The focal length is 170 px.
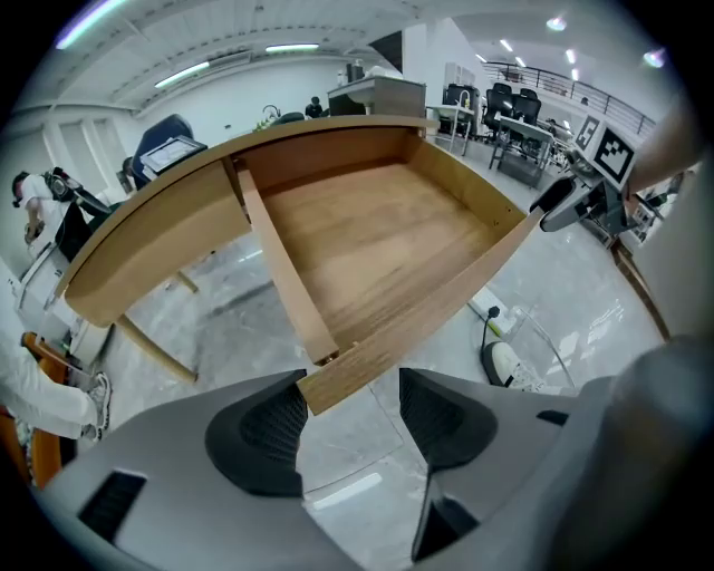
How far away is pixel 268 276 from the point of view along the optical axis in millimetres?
600

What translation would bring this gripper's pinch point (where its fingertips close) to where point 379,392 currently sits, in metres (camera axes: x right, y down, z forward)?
(0.048, 0.202, 0.251)

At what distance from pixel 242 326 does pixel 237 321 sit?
32mm

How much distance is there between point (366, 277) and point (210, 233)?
0.239 m

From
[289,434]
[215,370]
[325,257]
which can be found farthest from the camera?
[215,370]

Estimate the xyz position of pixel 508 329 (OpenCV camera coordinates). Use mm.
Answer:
(458, 132, 394)

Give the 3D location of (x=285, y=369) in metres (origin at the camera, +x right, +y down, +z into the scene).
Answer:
(-0.190, 0.224, 0.398)

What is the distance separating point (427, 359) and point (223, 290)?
2.478ft

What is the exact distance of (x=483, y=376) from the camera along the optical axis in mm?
351

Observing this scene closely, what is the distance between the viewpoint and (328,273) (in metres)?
0.180

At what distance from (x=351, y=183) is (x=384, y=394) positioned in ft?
1.486

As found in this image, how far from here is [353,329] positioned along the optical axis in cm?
15.6

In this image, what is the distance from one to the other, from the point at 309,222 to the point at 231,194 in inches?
4.78

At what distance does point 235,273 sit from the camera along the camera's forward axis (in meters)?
0.614

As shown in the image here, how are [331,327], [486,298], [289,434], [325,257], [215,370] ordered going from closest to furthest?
[289,434] → [331,327] → [325,257] → [215,370] → [486,298]

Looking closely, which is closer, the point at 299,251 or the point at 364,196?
the point at 299,251

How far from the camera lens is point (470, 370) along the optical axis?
0.364m

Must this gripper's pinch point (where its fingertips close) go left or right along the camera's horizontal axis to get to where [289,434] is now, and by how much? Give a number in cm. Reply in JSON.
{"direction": "left", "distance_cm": 4.4}

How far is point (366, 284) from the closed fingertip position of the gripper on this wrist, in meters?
0.087

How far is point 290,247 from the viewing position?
192mm

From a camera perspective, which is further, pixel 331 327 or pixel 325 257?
pixel 325 257

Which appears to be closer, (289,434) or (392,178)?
(289,434)

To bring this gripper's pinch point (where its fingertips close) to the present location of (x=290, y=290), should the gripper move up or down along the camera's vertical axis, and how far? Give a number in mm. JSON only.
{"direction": "up", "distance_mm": 51}

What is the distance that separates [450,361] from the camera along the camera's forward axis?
38.5 centimetres

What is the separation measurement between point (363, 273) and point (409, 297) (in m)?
0.057

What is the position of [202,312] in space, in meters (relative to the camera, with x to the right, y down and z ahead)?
(-0.592, 0.104, 0.504)

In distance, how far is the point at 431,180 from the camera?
0.289 m
